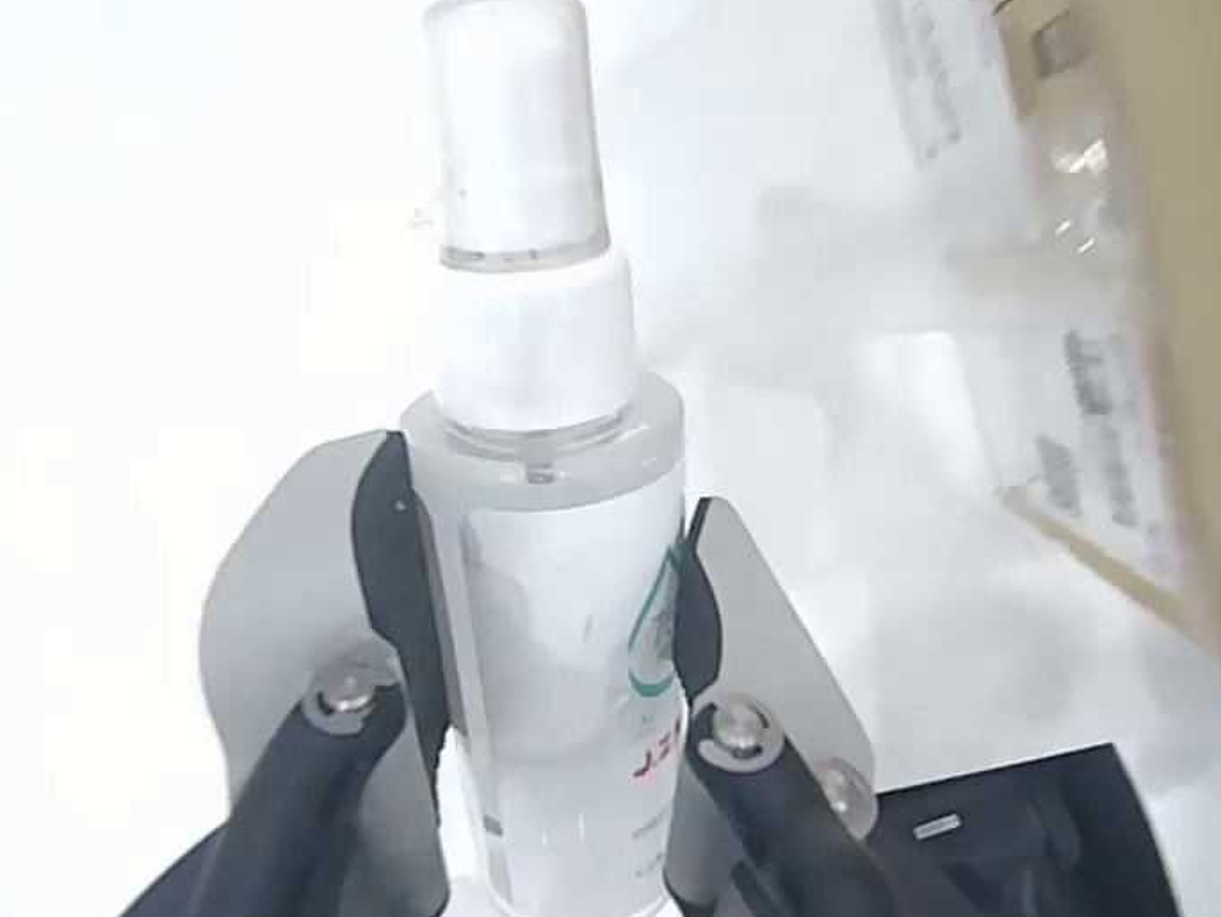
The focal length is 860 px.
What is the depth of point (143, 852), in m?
0.473
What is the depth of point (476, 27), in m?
0.088
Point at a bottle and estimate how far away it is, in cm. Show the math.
Pixel: (541, 438)
Endpoints: (418, 486), (681, 440)
Apparent size = √((681 - 418)² + (486 - 440)²) = 267 px
Actual size ≈ 3.5 cm
Depth = focal length × actual size / apparent size = 860 × 3.5 / 267 = 11.3 cm
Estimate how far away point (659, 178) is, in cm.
33.7
